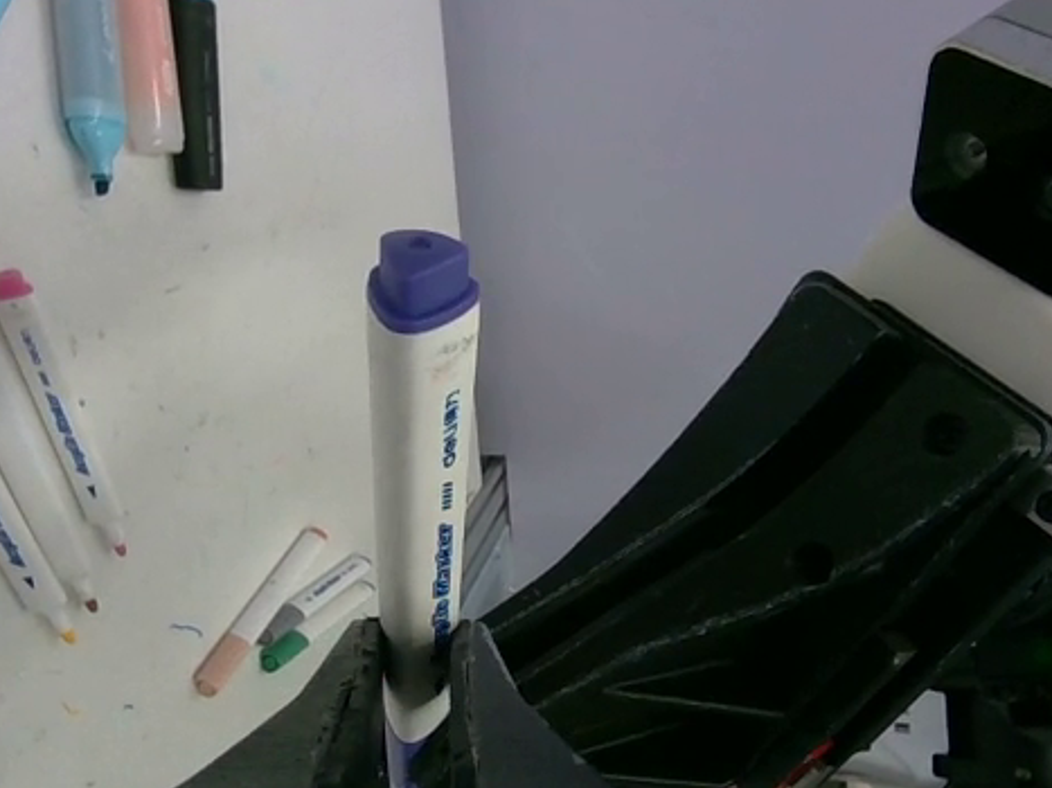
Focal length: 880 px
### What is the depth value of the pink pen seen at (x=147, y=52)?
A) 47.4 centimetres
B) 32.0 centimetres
B) 32.0 centimetres

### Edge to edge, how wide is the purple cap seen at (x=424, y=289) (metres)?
0.012 metres.

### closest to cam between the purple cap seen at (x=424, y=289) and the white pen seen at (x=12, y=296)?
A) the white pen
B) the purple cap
B) the purple cap

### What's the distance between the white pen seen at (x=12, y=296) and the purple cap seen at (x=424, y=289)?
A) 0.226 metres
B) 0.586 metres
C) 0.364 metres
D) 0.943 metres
A) 0.226 metres

